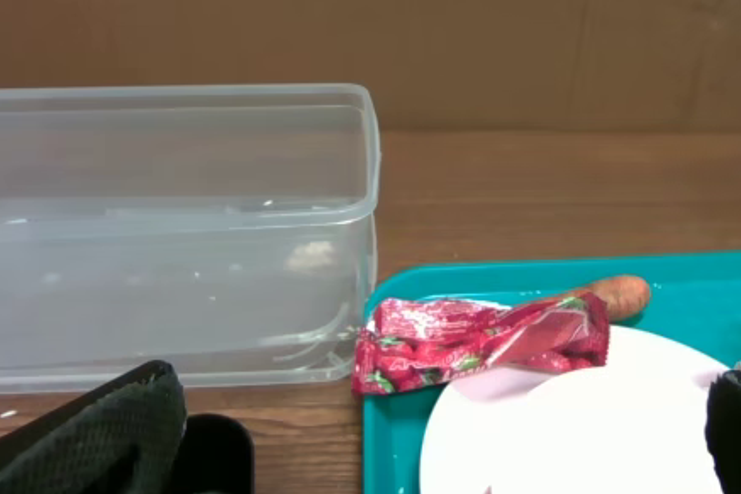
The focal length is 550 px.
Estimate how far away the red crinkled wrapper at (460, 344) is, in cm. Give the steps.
Actual span: about 13.0 cm
Endpoints: (357, 347), (608, 340)
Span in pixels = sqrt((608 - 357)^2 + (347 - 340)^2) = 251 px
Depth = focal length * actual span / span in pixels = 550 * 13.0 / 251 = 28.5 cm
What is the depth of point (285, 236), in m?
0.26
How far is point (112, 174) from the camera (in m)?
0.42
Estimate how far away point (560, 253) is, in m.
0.42
